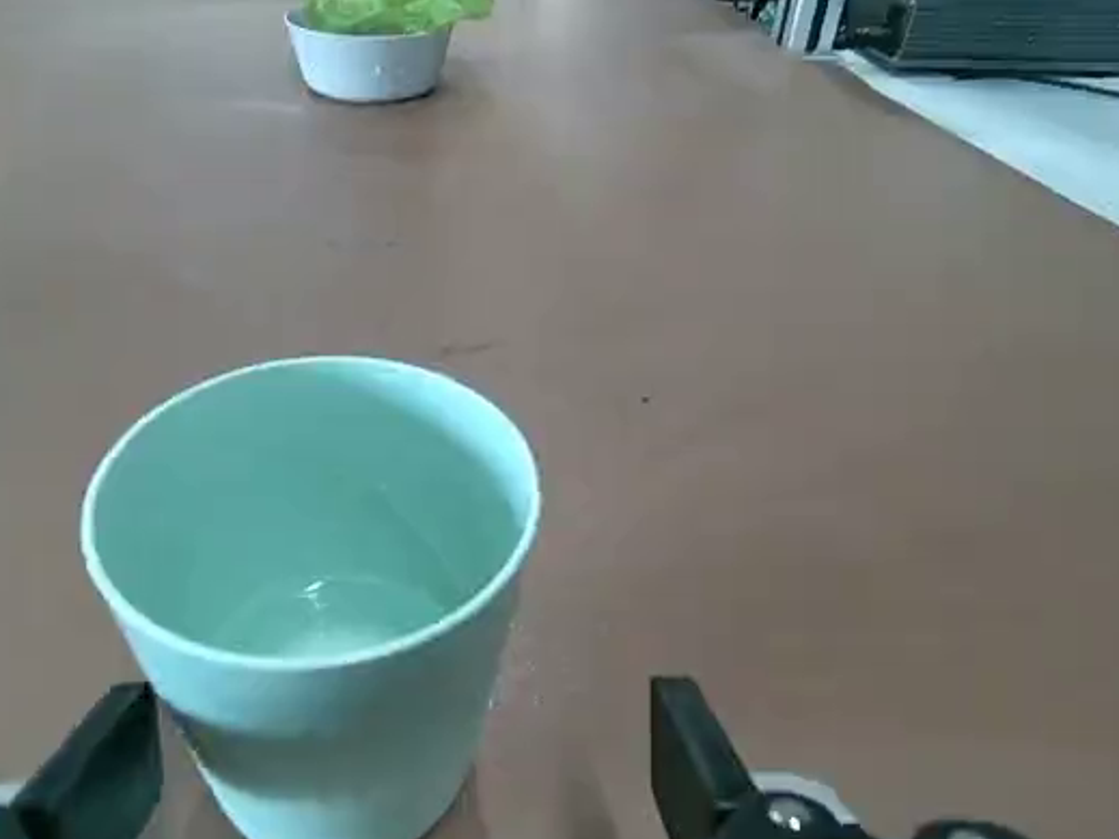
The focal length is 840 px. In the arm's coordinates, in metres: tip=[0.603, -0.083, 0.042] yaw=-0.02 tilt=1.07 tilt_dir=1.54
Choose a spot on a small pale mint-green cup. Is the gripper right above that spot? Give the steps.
Small pale mint-green cup: pixel (309, 533)
Where the gripper would land: (413, 807)
Gap right in the image ≈ -0.026 m
Gap up in the image ≈ 0.045 m
Image right, in the arm's axes = (cos(yaw), sin(yaw)) = (cos(-0.02), sin(-0.02)) = (1.000, -0.020)
Image up, in the arm's axes = (-sin(yaw), cos(yaw)) = (0.020, 1.000)
Move = gap right × image right + gap up × image up = -0.026 × (1.000, -0.020) + 0.045 × (0.020, 1.000) = (-0.025, 0.046) m
Target = tip + move = (0.603, -0.083) + (-0.025, 0.046) = (0.578, -0.037) m
Distance to move = √((-0.025)² + 0.046²) = 0.052 m
Lined up (within 0.02 m)? 0.052 ≥ 0.02, so no
